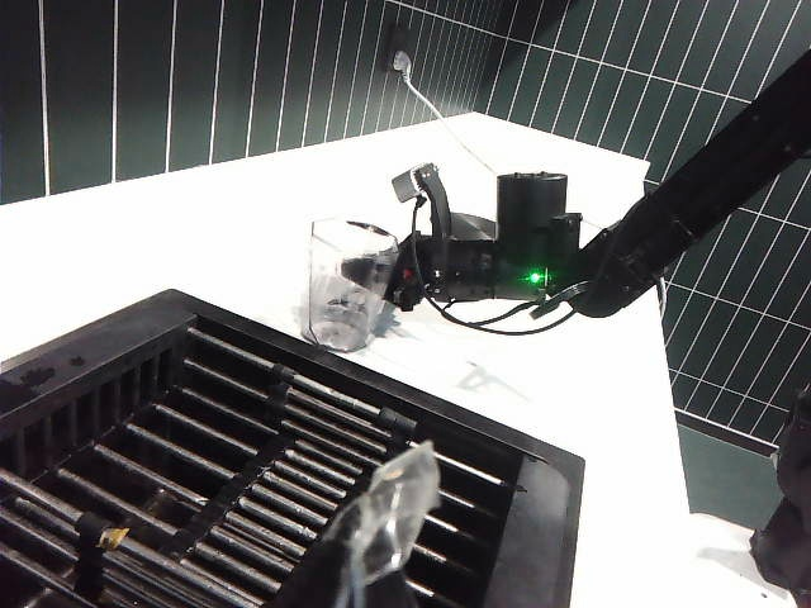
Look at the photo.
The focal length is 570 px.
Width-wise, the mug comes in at 6.6 centimetres.
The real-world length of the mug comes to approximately 12.1 centimetres.
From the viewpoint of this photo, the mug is 48.5 centimetres away.
